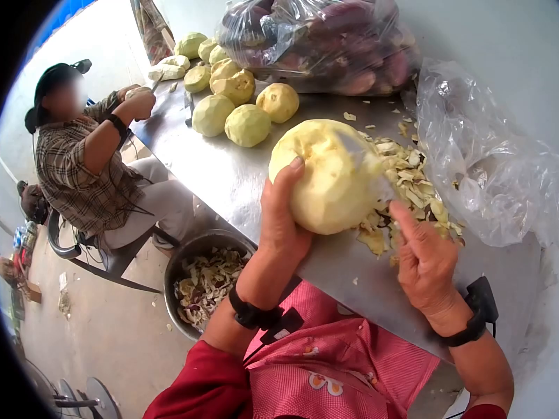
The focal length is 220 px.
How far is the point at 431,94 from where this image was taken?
0.904 feet

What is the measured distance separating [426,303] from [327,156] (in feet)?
0.649

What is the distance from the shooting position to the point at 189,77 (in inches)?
20.94

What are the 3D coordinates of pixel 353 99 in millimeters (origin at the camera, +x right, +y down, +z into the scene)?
(179, -284, 472)

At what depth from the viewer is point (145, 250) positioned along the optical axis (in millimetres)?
1279

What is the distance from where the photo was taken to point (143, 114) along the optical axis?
492 mm

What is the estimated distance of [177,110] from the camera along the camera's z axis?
54.9 centimetres

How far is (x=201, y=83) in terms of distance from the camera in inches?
20.91

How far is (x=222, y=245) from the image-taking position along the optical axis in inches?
44.73

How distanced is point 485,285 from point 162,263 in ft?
4.874

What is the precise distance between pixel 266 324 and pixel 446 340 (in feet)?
0.804

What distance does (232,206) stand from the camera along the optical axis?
344 millimetres

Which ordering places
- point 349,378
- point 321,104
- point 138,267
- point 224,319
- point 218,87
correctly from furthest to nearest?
point 138,267
point 321,104
point 218,87
point 349,378
point 224,319

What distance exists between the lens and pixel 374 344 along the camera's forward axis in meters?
0.393

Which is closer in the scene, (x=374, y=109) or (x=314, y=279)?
(x=314, y=279)

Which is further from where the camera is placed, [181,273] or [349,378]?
[181,273]

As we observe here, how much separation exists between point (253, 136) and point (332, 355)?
18.39 inches

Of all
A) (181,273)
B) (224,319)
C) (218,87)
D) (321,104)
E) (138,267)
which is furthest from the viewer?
(138,267)

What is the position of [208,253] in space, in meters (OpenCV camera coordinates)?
(-0.400, 0.238, 1.132)

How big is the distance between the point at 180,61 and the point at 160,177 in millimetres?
597

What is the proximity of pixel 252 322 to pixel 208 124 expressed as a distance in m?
0.356

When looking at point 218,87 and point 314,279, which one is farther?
point 218,87

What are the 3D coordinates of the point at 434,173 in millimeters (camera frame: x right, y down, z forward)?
(248, -60, 280)
